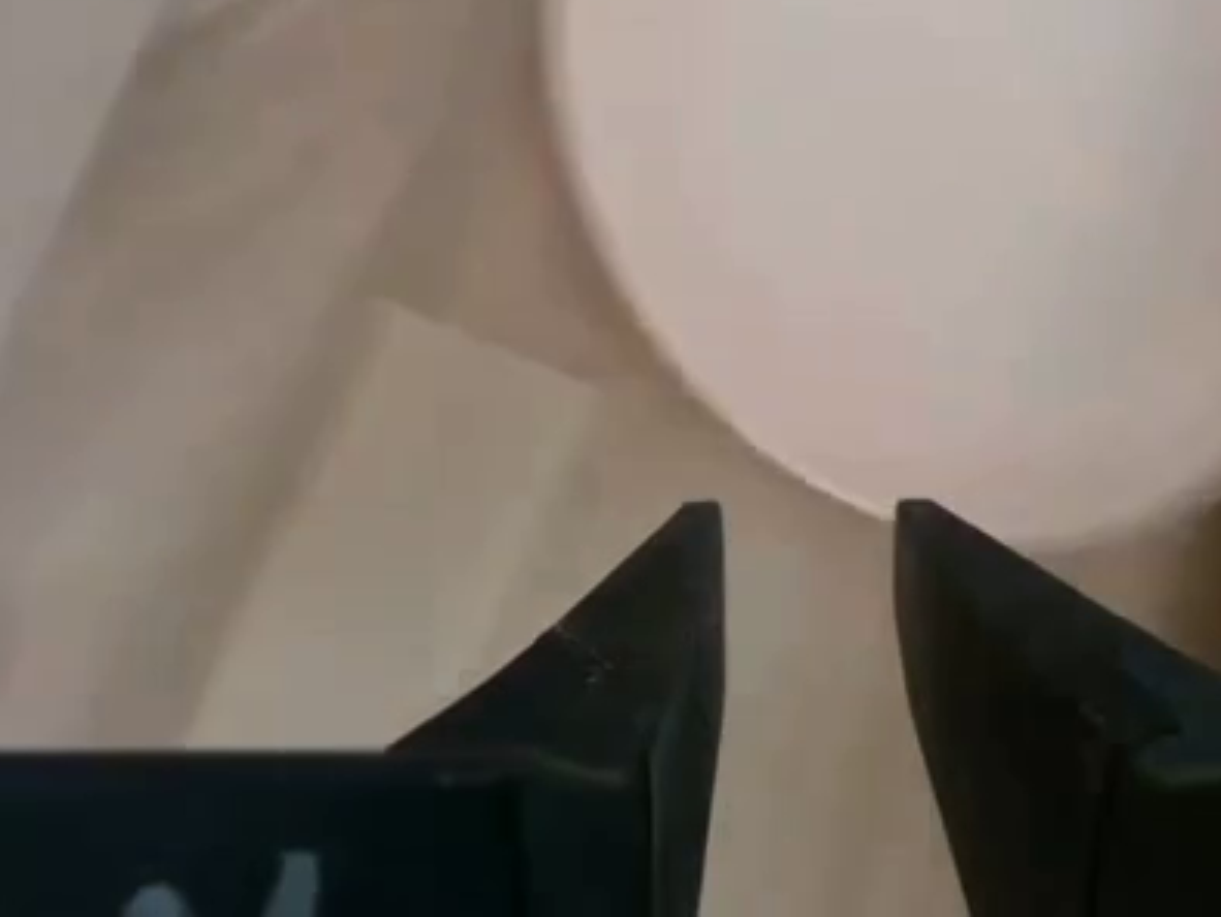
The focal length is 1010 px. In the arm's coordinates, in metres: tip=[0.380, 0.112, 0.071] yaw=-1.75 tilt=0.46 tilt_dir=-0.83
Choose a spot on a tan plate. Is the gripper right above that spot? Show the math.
Tan plate: pixel (983, 38)
Spot straight below the gripper: (660, 466)
Offset right in the image ≈ 0.065 m
Offset up in the image ≈ 0.084 m
Image right, in the arm's axes = (cos(yaw), sin(yaw)) = (cos(-1.75), sin(-1.75)) = (-0.178, -0.984)
Image up, in the arm's axes = (-sin(yaw), cos(yaw)) = (0.984, -0.178)
Move = offset right × image right + offset up × image up = 0.065 × (-0.178, -0.984) + 0.084 × (0.984, -0.178) = (0.071, -0.079) m
Goal = tip + move = (0.380, 0.112) + (0.071, -0.079) = (0.451, 0.033) m
Distance to move = √(0.071² + (-0.079)²) = 0.106 m
Lined up (within 0.02 m)? 0.106 ≥ 0.02, so no
